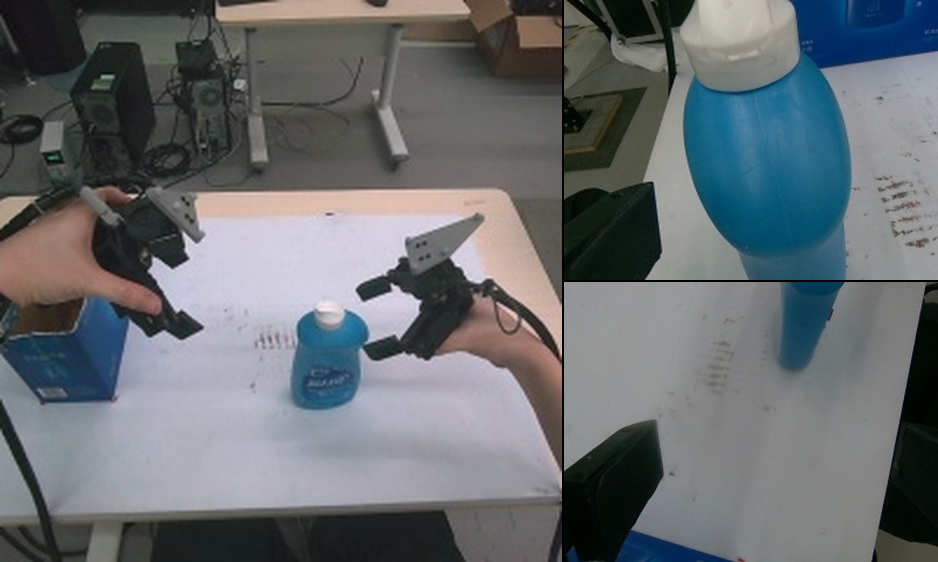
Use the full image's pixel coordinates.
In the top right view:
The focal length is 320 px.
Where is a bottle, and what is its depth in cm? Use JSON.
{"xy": [773, 192], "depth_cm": 8.3}
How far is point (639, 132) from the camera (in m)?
1.47
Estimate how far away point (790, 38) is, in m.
0.09
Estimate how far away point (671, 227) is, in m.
0.28
